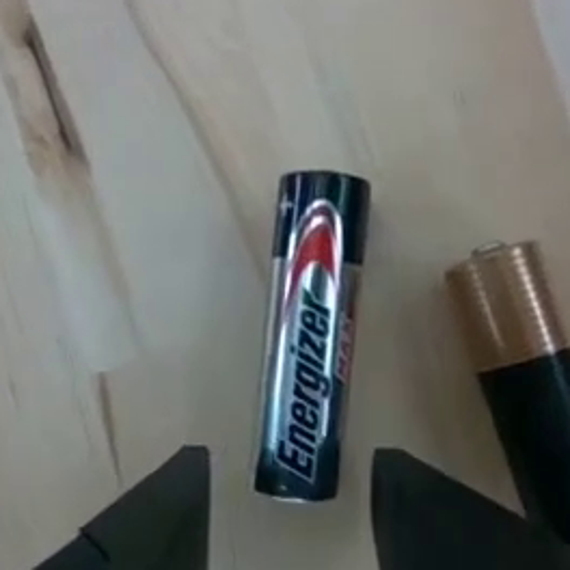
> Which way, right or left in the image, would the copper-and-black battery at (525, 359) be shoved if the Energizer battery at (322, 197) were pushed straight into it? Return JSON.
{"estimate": "right"}
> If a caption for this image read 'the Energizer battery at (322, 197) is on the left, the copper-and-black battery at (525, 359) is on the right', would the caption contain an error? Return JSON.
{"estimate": "no"}
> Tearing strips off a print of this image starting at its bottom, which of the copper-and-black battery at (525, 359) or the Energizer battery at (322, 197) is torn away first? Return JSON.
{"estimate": "the copper-and-black battery"}
